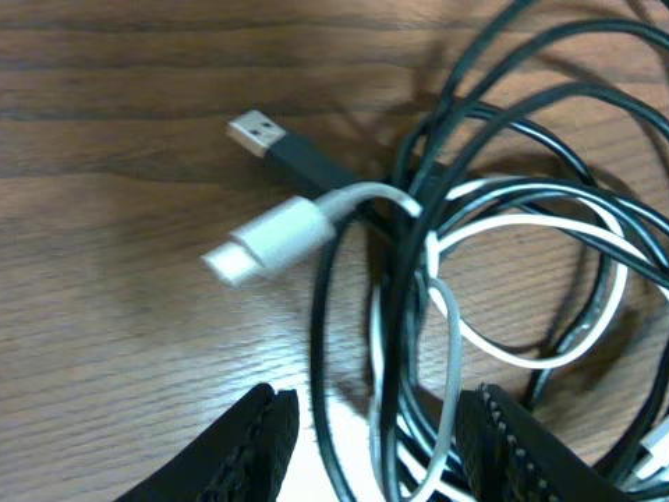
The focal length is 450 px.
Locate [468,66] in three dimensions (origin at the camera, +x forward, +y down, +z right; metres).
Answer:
(0.147, -0.062, 0.045)

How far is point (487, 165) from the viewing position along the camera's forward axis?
15.3cm

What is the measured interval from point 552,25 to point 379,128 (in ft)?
0.244

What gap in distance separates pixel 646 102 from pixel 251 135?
0.147m

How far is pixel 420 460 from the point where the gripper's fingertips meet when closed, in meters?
0.057

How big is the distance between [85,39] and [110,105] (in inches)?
0.72

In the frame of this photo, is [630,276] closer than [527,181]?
No

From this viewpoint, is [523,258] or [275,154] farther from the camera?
[523,258]

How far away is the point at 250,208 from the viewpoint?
143 mm

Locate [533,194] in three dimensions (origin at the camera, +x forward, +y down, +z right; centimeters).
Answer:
(14.3, -1.9, 6.5)

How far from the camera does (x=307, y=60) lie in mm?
141

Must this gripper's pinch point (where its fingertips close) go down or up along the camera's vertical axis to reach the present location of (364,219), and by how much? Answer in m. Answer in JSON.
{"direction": "up", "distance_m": 0.043}

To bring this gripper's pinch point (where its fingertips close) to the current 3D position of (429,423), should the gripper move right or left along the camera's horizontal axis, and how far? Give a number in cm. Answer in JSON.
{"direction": "right", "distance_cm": 2.2}

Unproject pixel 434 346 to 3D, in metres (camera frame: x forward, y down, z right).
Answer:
(0.157, 0.034, 0.035)

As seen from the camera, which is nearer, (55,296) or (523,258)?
(55,296)

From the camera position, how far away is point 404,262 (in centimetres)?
12.5

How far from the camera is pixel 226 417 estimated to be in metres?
0.077

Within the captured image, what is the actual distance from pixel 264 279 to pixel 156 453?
6.3cm

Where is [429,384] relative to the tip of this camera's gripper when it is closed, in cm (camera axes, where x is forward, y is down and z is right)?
(6.3, 1.3, 2.6)

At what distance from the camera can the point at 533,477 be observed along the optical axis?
0.062 meters

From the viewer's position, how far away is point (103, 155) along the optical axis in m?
0.135

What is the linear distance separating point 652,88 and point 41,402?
234mm

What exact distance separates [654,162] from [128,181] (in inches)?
7.35

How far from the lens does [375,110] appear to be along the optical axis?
146 millimetres

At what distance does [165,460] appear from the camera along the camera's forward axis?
14.6cm
